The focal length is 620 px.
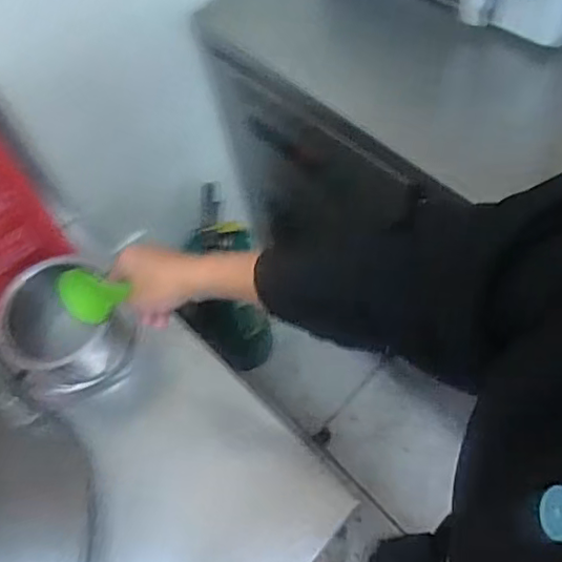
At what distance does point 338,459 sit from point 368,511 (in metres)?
0.106

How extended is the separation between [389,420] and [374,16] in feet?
2.665

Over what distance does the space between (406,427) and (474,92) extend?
765 millimetres

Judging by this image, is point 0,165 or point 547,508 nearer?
point 547,508

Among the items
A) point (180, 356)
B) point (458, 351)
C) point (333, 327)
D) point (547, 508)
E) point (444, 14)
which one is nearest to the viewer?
point (547, 508)

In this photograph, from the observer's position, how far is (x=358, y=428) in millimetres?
1321

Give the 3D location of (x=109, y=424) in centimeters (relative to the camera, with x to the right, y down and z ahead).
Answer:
(-23.0, 18.8, 88.7)

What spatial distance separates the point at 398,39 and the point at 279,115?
0.206 metres

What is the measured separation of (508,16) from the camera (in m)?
0.731

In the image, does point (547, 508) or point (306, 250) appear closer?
point (547, 508)

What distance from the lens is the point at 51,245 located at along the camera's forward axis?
2.773 feet

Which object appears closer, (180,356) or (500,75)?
(500,75)

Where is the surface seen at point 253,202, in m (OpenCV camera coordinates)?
(-0.049, -0.145, 1.122)

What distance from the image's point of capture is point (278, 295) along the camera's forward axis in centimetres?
52.4

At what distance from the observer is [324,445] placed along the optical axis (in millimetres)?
1329

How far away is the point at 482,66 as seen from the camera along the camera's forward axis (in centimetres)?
76.0

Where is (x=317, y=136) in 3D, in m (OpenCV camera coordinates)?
(0.055, -0.215, 0.899)

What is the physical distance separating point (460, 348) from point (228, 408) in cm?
62.3

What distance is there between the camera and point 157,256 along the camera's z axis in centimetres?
55.5

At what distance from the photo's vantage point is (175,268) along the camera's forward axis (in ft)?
1.794

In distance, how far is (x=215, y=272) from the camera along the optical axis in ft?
1.760

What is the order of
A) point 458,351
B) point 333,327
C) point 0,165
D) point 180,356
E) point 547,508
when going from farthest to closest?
point 180,356 → point 0,165 → point 333,327 → point 458,351 → point 547,508

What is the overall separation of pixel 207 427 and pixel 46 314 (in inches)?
14.71
